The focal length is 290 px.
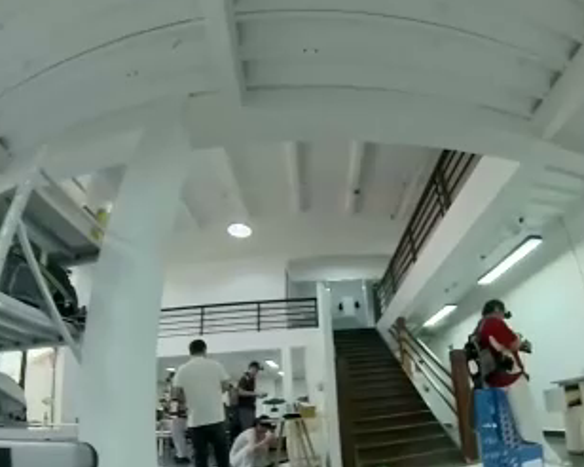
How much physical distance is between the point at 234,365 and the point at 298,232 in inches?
166.31

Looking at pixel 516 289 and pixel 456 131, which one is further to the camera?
pixel 516 289

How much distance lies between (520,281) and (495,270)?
0.696 meters

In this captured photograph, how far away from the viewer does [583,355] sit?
182.2cm

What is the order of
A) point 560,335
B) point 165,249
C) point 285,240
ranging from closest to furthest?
point 165,249, point 560,335, point 285,240

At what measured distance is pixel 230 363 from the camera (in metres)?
6.958

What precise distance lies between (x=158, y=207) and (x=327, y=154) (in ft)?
20.215

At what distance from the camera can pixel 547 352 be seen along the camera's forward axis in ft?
7.790

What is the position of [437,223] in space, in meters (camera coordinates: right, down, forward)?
(1.949, -0.234, 3.684)

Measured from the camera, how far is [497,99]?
67.61 inches

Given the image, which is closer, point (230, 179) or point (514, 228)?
point (514, 228)

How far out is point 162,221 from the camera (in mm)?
1541

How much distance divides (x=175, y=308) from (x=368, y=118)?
7.530m

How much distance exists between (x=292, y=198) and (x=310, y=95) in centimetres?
658.5

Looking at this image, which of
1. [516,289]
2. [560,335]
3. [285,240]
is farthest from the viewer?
[285,240]

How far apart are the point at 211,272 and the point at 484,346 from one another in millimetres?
7652

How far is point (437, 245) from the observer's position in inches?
131.75

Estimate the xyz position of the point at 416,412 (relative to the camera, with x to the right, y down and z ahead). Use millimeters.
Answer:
(1608, 2352, 3030)

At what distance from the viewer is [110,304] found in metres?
1.140

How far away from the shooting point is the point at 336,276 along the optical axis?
874.9cm

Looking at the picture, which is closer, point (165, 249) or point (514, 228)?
point (165, 249)

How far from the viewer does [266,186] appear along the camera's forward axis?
8074 millimetres

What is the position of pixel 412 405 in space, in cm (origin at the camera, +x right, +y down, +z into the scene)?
(164.7, 237.7, 325.8)
